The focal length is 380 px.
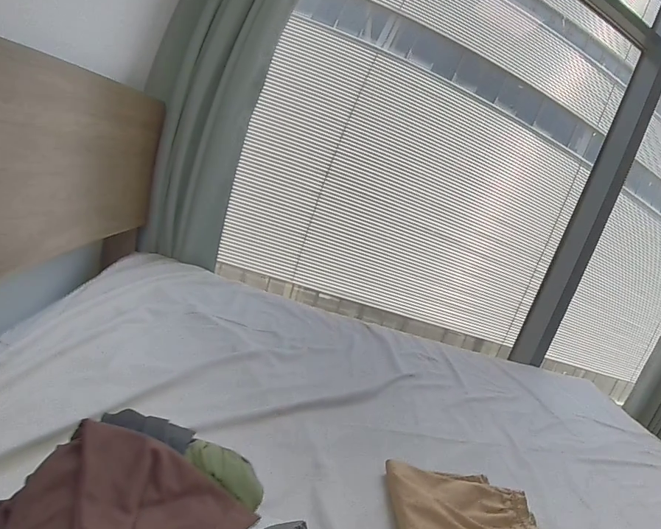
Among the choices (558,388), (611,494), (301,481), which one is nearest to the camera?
(301,481)

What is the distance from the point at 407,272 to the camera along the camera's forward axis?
146.2cm

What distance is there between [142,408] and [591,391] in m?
1.63

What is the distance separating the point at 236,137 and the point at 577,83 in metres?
1.33

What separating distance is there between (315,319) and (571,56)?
145.9 cm

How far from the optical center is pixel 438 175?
139.8 cm

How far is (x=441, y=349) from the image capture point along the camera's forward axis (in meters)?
1.32

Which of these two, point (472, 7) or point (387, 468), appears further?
point (472, 7)

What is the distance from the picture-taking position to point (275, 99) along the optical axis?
4.426ft

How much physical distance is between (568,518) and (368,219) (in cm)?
114.7

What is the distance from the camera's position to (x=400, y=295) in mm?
1476

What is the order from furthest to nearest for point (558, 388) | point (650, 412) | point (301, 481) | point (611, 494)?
1. point (650, 412)
2. point (558, 388)
3. point (611, 494)
4. point (301, 481)

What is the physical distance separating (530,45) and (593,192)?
67.5 centimetres

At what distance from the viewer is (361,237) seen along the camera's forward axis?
1434 mm

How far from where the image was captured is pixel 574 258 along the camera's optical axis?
4.523 feet

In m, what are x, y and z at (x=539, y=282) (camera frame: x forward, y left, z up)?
(1.503, -0.896, -0.058)

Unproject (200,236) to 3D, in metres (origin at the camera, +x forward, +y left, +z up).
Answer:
(1.335, 0.434, 0.099)

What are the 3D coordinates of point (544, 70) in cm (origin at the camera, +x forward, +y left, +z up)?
(132.3, -78.3, 82.8)

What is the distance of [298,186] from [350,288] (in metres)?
0.41

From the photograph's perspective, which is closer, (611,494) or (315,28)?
(611,494)

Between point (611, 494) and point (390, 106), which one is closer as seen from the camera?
point (611, 494)

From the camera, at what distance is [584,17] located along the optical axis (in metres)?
1.27

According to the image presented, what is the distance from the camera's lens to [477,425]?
2.707 ft
